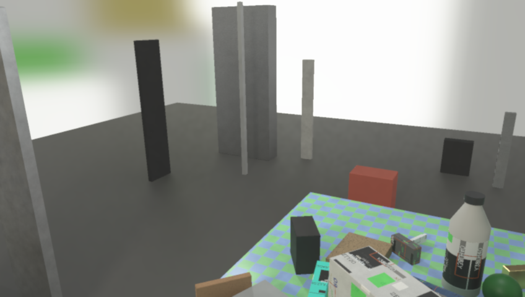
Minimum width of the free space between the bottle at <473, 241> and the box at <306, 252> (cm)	22
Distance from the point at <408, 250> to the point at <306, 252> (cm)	21
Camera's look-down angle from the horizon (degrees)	17
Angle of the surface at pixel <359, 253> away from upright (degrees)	90
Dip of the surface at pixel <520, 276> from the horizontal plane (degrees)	90
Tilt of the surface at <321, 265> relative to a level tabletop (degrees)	0
